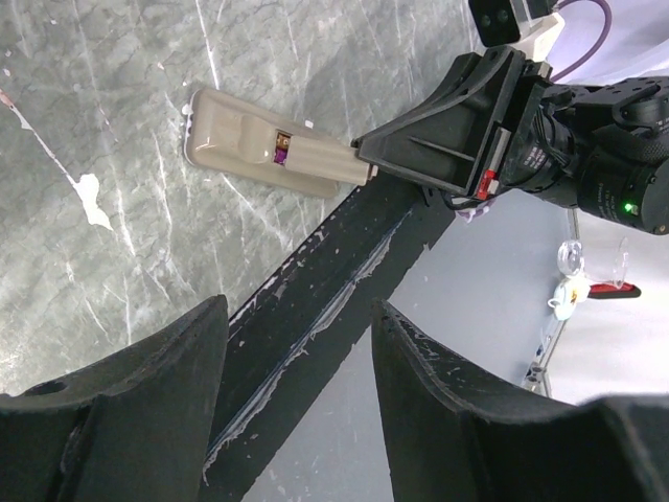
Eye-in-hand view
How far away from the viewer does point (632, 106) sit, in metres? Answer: 0.331m
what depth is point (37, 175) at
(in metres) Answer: 0.227m
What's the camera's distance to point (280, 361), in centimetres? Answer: 36.0cm
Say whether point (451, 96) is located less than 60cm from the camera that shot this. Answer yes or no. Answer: yes
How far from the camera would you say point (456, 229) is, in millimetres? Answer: 542mm
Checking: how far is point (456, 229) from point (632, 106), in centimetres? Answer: 23.6cm
